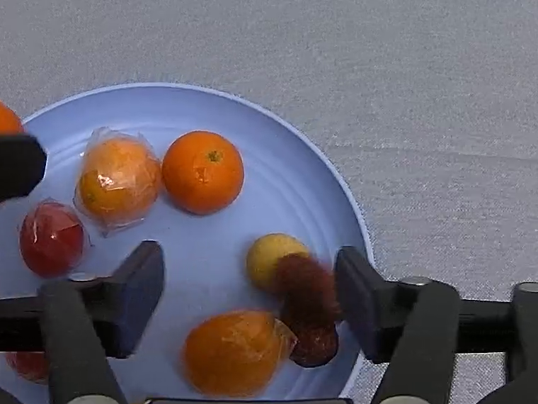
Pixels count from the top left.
Question: Viewing this photo on a small screen that starts at the top and scrolls down, which of the yellow fruit near 272,246 or the orange near 202,169 comes into view last? Return JSON.
Answer: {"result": "the yellow fruit"}

Question: Taking image rows numbered from the bottom, is the row of the orange near 202,169 minus the row of the yellow fruit near 272,246 negative or positive? Return JSON.
Answer: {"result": "positive"}

